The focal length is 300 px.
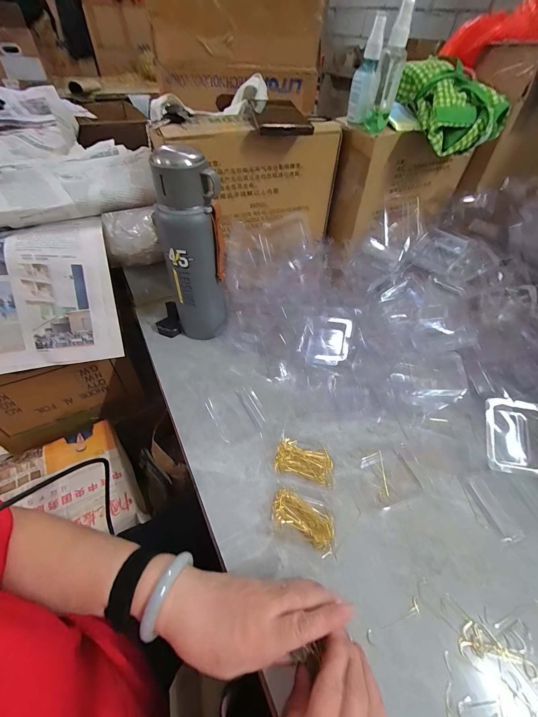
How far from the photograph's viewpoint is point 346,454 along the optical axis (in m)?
0.398

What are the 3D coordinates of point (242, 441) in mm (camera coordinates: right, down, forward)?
(-36, 112, 409)

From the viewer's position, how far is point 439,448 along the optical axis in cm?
41.2

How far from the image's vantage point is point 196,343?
529mm

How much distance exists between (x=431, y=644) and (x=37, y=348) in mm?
623

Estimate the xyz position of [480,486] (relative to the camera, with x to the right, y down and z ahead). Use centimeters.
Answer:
(27.0, 16.3, 38.5)

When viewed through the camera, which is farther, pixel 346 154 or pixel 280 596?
pixel 346 154

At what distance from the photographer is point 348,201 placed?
21.29 inches

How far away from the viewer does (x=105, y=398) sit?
0.744 meters

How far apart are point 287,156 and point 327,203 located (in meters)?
0.114

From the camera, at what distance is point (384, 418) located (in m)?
0.430

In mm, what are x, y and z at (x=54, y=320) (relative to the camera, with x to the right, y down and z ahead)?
(-338, -60, 476)

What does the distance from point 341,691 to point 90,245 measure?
0.594 metres

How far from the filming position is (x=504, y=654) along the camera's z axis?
0.918 feet

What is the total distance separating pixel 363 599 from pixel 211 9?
0.878 metres

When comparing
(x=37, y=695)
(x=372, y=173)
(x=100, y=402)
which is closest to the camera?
(x=37, y=695)

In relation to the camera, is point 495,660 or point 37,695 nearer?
point 37,695

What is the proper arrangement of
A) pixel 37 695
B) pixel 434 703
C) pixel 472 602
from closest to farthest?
1. pixel 37 695
2. pixel 434 703
3. pixel 472 602

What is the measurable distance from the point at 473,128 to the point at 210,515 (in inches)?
24.81

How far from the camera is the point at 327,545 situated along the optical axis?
312 millimetres

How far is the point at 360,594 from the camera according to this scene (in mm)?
305

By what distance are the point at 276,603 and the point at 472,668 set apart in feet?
0.631

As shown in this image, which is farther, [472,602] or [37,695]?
[472,602]
